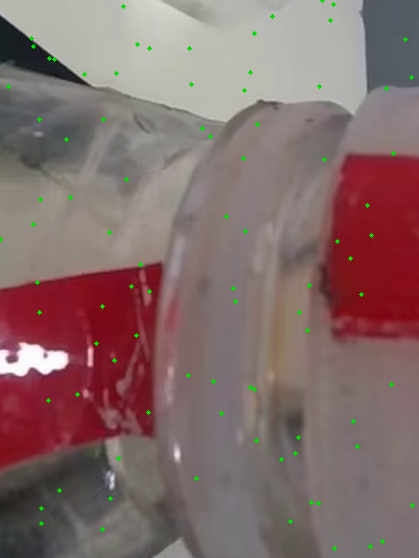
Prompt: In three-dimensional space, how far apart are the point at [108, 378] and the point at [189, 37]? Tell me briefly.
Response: distance from the point at [108, 378] to the point at [189, 37] is roughly 31.3 cm

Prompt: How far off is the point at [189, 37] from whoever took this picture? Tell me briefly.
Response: The point at [189, 37] appears at a camera distance of 34.3 cm.

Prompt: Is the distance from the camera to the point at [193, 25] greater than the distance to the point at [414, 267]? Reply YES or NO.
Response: YES.

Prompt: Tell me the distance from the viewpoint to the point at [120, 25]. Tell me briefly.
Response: The depth of the point at [120, 25] is 29.4 cm.

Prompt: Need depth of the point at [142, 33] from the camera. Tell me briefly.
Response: The point at [142, 33] lies at roughly 30.8 cm from the camera.

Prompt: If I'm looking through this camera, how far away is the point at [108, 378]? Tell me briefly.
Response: The camera is separated from the point at [108, 378] by 6.0 cm.

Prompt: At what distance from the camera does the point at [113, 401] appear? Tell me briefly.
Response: In camera coordinates, the point at [113, 401] has a depth of 6.0 cm.

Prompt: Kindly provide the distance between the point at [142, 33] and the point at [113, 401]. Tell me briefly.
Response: The estimated distance from the point at [113, 401] to the point at [142, 33] is 27.7 cm.

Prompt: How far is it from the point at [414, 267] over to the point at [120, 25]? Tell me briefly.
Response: The point at [120, 25] lies at a distance from the point at [414, 267] of about 26.7 cm.

